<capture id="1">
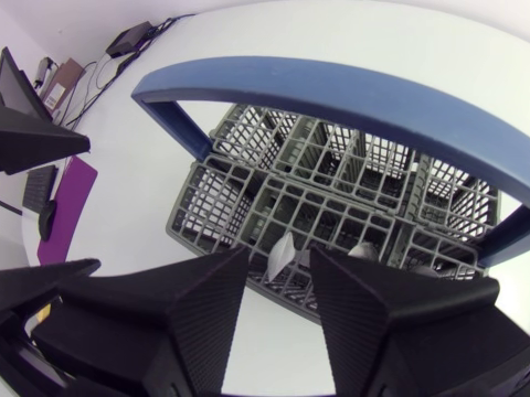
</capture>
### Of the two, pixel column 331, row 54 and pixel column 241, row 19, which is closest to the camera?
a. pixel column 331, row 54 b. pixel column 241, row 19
a

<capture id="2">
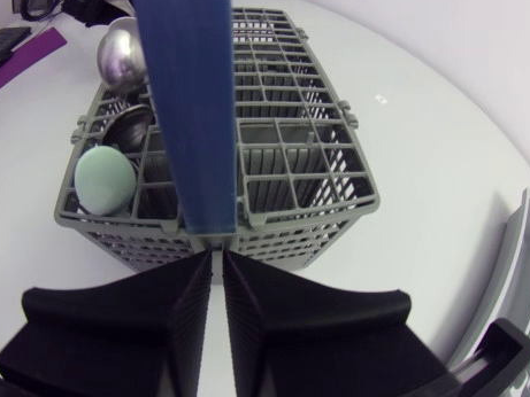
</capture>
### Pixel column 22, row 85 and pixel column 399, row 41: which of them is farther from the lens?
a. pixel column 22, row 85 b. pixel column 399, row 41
b

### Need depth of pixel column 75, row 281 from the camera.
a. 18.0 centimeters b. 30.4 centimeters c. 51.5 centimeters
a

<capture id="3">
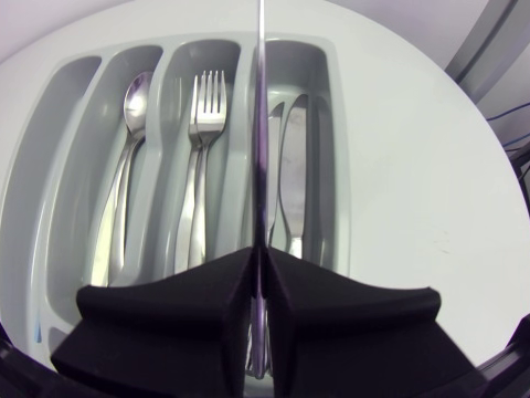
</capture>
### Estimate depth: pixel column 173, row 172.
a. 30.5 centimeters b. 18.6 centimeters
b

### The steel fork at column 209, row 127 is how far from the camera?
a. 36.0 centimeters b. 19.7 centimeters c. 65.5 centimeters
b

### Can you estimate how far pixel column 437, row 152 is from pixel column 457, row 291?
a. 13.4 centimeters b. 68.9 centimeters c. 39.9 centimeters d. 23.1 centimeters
a

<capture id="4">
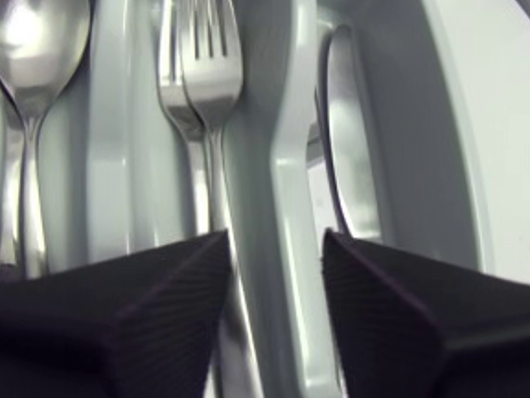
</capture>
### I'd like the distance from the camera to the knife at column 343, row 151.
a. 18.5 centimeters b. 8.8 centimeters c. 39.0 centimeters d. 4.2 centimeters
a

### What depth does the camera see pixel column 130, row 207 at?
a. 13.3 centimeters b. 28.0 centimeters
a

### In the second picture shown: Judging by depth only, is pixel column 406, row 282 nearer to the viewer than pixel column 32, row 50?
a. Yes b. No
a

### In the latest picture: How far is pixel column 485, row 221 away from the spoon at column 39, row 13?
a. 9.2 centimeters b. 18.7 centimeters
b

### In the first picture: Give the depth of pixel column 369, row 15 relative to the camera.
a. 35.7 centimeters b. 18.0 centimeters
a

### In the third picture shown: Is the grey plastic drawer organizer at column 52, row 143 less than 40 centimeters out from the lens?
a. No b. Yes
b

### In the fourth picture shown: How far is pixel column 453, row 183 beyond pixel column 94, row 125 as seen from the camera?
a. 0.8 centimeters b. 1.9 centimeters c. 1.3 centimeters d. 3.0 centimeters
d

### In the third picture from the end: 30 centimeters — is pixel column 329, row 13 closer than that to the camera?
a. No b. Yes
a

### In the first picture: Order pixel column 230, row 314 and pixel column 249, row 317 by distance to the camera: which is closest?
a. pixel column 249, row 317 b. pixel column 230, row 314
b

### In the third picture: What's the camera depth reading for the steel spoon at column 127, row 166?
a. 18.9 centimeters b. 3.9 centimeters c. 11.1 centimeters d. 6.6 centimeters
a

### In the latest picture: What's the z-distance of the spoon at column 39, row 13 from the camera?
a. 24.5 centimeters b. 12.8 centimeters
b

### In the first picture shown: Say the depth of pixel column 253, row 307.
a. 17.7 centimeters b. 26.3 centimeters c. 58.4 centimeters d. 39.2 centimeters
b

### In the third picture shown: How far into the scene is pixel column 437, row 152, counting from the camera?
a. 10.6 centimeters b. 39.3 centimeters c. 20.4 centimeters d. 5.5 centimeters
c

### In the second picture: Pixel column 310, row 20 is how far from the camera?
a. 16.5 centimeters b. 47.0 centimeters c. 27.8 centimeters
b

